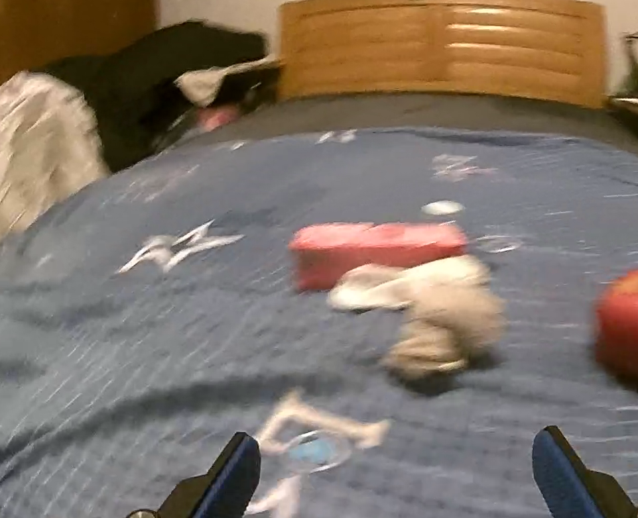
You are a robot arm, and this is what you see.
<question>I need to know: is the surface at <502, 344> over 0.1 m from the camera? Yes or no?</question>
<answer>yes</answer>
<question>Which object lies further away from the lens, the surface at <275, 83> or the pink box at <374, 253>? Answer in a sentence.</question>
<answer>For the surface at <275, 83> versus the pink box at <374, 253>, the deeper object is the surface at <275, 83>.</answer>
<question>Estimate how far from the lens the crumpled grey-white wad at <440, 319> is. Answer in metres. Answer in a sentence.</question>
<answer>From where the picture was taken, the crumpled grey-white wad at <440, 319> is about 0.224 m away.</answer>
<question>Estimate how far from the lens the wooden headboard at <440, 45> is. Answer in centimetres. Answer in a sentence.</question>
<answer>Along the camera's viewing axis, the wooden headboard at <440, 45> is 158.6 cm out.</answer>
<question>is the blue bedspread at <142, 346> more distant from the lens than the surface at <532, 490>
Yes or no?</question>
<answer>yes</answer>
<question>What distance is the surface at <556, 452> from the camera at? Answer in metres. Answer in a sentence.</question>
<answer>The estimated depth of the surface at <556, 452> from the camera is 0.082 m.</answer>
